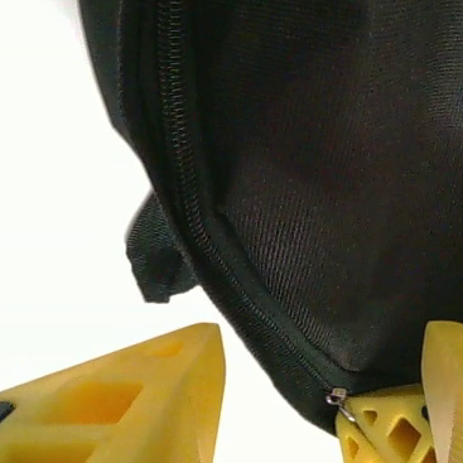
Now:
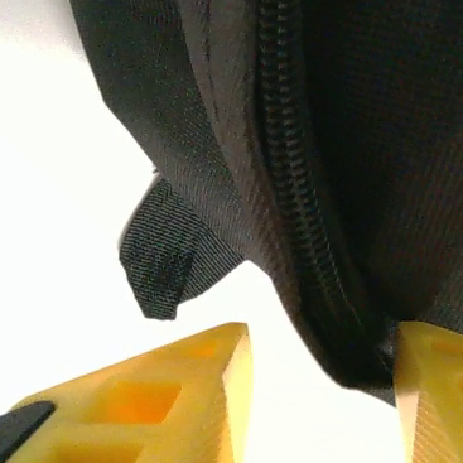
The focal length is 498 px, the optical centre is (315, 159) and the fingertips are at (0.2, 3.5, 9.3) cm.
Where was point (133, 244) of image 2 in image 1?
[137, 238]
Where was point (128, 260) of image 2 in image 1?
[132, 251]
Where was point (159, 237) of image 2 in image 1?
[158, 235]
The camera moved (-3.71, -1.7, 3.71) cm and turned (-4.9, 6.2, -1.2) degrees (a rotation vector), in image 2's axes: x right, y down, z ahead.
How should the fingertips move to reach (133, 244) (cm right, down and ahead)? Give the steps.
In image 1: (137, 238)
Lens distortion: small
Corrected for the turn = (137, 238) rotated by (4.9, -6.2, 1.2) degrees = (74, 193)
Parallax in x = 74 - 133 = -59 px
Pixels from centre = 74 - 315 = -241 px
Depth = (focal length * move right - pixels from centre * move ahead) / parallax = (498 * (-3.71) - (-241) * 3.71) / (-59) = (-1847.58 - (-894.11)) / (-59) = -953.47 / (-59) = 16.2 cm
Right of the camera = (x - centre x) * depth / focal length = (133 - 315) * 16.2 / 498 = -5.9 cm
Down from the camera = (y - centre y) * depth / focal length = (244 - 159) * 16.2 / 498 = 2.8 cm
From the fingertips = (right, down, depth) - fingertips = (-5.9, 2.8, 16.2) - (0.2, 3.5, 9.3) = (-6.1, -0.7, 6.9) cm
Would the fingertips close on that exact spot? no
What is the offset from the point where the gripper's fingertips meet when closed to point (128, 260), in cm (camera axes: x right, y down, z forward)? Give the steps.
In image 1: (132, 251)
Lens distortion: small
Corrected for the turn = (132, 251) rotated by (4.9, -6.2, 1.2) degrees = (69, 206)
Parallax in x = 69 - 128 = -59 px
Pixels from centre = 69 - 315 = -246 px
Depth = (focal length * move right - pixels from centre * move ahead) / parallax = (498 * (-3.71) - (-246) * 3.71) / (-59) = (-1847.58 - (-912.66)) / (-59) = -934.92 / (-59) = 15.8 cm
Right of the camera = (x - centre x) * depth / focal length = (128 - 315) * 15.8 / 498 = -5.9 cm
Down from the camera = (y - centre y) * depth / focal length = (260 - 159) * 15.8 / 498 = 3.2 cm
From the fingertips = (right, down, depth) - fingertips = (-5.9, 3.2, 15.8) - (0.2, 3.5, 9.3) = (-6.1, -0.3, 6.5) cm
Would the fingertips close on that exact spot? no
